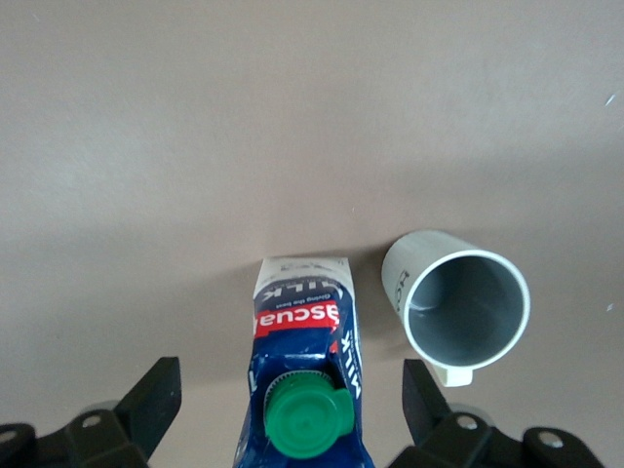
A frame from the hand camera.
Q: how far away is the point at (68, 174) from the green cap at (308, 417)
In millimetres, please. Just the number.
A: 298
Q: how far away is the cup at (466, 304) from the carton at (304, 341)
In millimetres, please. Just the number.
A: 204
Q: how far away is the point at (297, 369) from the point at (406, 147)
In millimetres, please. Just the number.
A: 226
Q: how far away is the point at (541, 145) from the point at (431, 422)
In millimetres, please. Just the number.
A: 292
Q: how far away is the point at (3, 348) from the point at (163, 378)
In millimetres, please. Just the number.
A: 322
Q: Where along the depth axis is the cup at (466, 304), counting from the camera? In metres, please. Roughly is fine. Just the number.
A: 0.31
